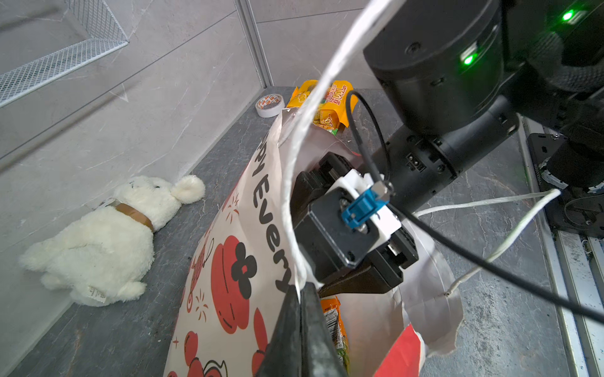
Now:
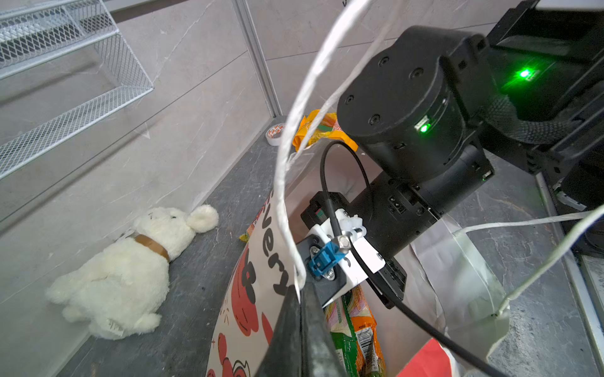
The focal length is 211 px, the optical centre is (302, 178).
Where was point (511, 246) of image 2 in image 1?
[494, 221]
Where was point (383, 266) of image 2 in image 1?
moved
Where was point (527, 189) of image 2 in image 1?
[513, 167]
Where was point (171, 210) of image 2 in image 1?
[154, 179]
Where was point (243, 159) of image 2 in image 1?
[232, 130]
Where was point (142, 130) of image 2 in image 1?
[119, 92]
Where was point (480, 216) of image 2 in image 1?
[467, 192]
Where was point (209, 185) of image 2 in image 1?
[195, 156]
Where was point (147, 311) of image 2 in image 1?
[131, 279]
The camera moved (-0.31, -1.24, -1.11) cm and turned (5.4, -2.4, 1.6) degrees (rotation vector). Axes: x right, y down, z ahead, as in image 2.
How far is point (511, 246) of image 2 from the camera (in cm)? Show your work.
Match in image 1: (494, 221)
Lens distortion: small
Without the rotation = (494, 221) rotated by (-5.4, 2.4, -1.6) degrees = (517, 239)
Disparity in y = 239 - 246 = -7 px, too small to triangulate
Depth ≈ 32.4 cm
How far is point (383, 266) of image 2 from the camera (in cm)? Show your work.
Match in image 1: it moved, so can't triangulate
Depth ≈ 17.3 cm
